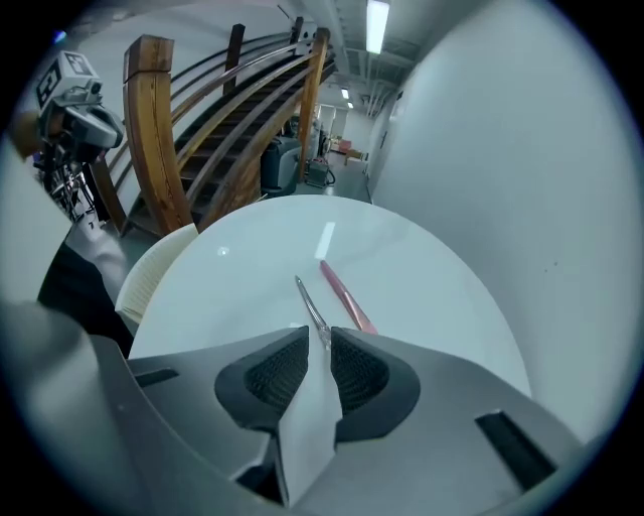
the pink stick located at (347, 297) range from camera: 16.4 cm
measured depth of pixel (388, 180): 154.8 cm
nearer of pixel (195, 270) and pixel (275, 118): pixel (195, 270)
